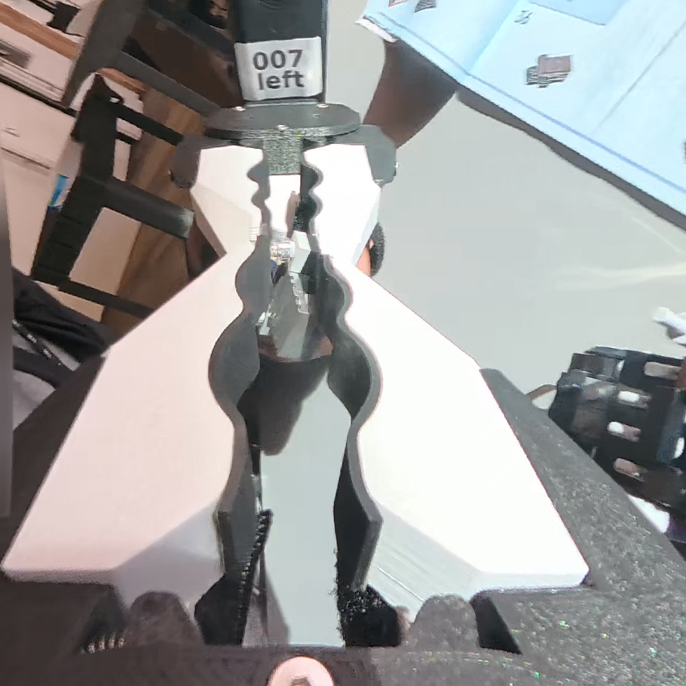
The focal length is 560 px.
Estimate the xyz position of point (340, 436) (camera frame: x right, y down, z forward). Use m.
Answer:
(-0.004, 0.048, 0.302)

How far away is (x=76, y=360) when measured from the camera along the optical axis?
413 mm

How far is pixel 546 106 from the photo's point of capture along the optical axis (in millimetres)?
248

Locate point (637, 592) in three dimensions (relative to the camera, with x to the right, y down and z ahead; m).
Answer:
(0.032, 0.028, 0.068)

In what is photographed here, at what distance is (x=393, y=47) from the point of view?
1.219ft

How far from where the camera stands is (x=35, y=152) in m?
4.57

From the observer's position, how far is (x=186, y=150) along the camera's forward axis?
0.22m

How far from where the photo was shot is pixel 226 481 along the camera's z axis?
7.5 cm

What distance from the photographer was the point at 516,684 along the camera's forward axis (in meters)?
0.06

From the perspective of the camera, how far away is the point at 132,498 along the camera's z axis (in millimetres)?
72

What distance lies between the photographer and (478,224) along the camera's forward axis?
0.26 m
